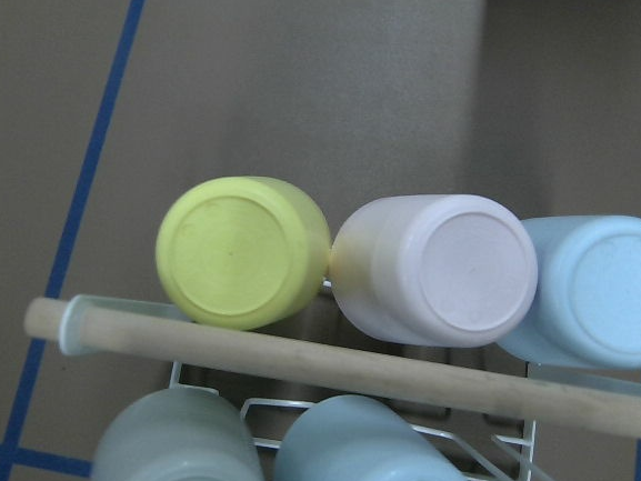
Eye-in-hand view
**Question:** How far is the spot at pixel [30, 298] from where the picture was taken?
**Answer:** 0.342 m

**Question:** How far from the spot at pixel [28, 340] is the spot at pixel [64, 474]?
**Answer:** 0.088 m

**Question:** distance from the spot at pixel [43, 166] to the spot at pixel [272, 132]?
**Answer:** 0.159 m

